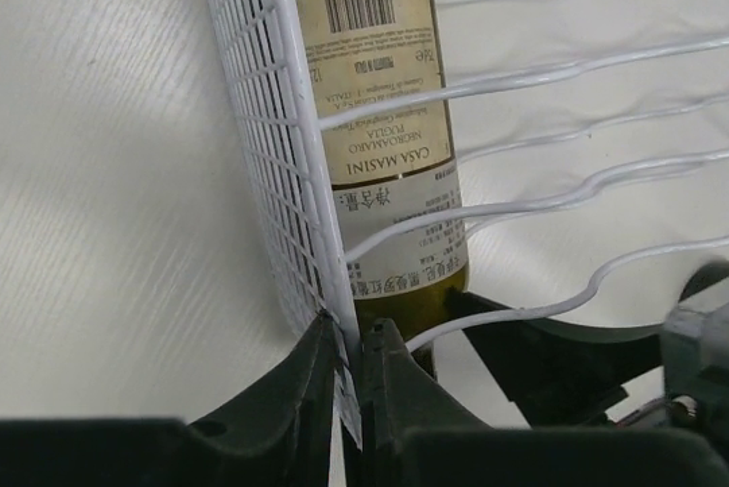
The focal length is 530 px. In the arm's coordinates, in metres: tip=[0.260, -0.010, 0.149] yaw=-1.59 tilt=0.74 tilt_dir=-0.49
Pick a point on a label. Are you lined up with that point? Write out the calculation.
Label: pixel (425, 255)
Where the gripper would land if lowered vertically: (311, 285)
Offset right in the image ≈ 0.047 m
Offset up in the image ≈ 0.007 m
Image right, in the arm's axes = (cos(yaw), sin(yaw)) = (cos(-1.59), sin(-1.59)) = (-0.019, -1.000)
Image up, in the arm's axes = (-sin(yaw), cos(yaw)) = (1.000, -0.019)
Move = offset right · image right + offset up · image up = 0.047 · (-0.019, -1.000) + 0.007 · (1.000, -0.019) = (0.006, -0.047) m
Target = tip + move = (0.260, -0.010) + (0.006, -0.047) = (0.266, -0.057) m
Length of the move = √(0.006² + (-0.047)²) = 0.047 m
Lined up (within 0.02 m)? 0.047 ≥ 0.02, so no
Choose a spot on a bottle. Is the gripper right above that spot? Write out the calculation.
Bottle: pixel (368, 26)
Where the gripper would land if lowered vertically: (311, 285)
Offset right in the image ≈ 0.020 m
Offset up in the image ≈ 0.088 m
Image right, in the arm's axes = (cos(yaw), sin(yaw)) = (cos(-1.59), sin(-1.59)) = (-0.019, -1.000)
Image up, in the arm's axes = (-sin(yaw), cos(yaw)) = (1.000, -0.019)
Move = offset right · image right + offset up · image up = 0.020 · (-0.019, -1.000) + 0.088 · (1.000, -0.019) = (0.088, -0.022) m
Target = tip + move = (0.260, -0.010) + (0.088, -0.022) = (0.348, -0.032) m
Length of the move = √(0.088² + (-0.022)²) = 0.091 m
Lined up (within 0.02 m)? 0.091 ≥ 0.02, so no
